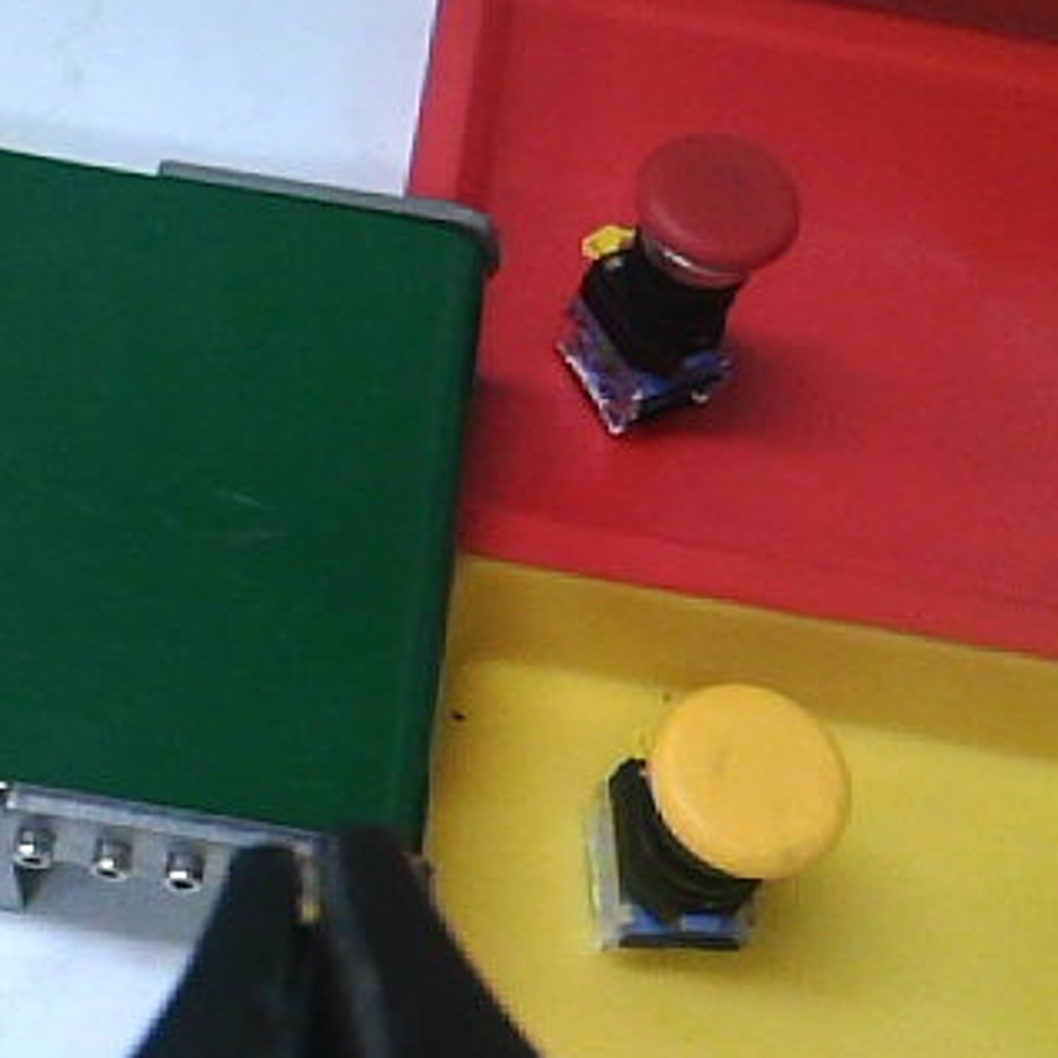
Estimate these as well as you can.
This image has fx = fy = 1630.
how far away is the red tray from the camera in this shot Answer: 17.6 inches.
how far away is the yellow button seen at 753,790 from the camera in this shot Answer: 12.2 inches.
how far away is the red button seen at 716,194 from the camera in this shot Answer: 14.7 inches.
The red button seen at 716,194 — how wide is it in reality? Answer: 1.4 inches.
